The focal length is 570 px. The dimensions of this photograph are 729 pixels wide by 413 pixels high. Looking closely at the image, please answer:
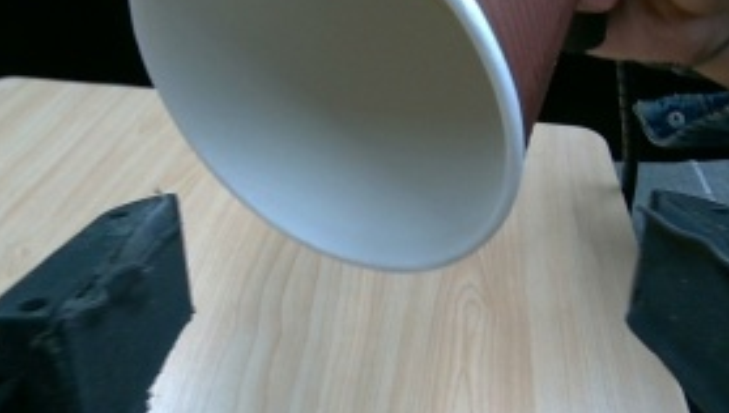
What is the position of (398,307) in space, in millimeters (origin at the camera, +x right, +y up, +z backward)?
(21, -63, -350)

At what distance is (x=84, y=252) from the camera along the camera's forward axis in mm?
86

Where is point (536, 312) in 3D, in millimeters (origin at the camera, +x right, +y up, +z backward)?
(107, -66, -346)

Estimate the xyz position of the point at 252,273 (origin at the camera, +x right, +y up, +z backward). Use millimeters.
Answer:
(-74, -44, -373)

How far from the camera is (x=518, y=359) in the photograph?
31.9cm

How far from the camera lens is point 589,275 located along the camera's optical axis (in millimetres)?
371

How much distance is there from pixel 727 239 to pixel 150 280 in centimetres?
8.7

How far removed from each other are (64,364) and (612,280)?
35.8 centimetres

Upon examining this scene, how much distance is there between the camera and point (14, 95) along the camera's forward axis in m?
0.558

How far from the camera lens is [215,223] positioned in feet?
1.353

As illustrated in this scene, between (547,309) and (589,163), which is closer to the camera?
(547,309)

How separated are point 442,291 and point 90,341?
301 millimetres

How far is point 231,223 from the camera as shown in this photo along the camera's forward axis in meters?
0.413

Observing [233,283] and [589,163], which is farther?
[589,163]

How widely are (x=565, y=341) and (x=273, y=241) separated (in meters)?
0.203

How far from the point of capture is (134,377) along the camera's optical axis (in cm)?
8.6

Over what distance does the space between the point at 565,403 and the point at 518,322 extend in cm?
5.8

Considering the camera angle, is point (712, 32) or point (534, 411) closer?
point (712, 32)

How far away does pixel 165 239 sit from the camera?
0.096 meters

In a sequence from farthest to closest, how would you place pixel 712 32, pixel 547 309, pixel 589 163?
pixel 589 163 > pixel 547 309 > pixel 712 32

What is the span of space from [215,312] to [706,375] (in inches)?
11.91

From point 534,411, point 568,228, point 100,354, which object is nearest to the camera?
point 100,354

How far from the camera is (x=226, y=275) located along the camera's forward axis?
0.371 m
